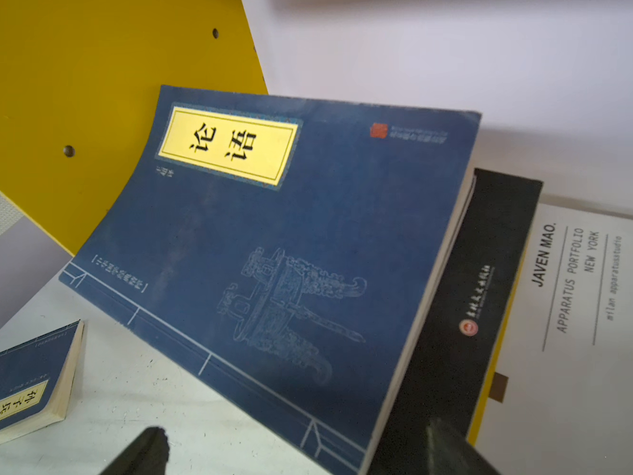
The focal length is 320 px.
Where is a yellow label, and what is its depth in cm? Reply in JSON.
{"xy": [235, 144], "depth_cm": 17.0}
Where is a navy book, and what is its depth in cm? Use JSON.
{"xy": [264, 254], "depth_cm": 14.2}
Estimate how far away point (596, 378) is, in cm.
14.2
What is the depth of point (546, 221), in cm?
19.0
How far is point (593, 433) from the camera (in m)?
0.132
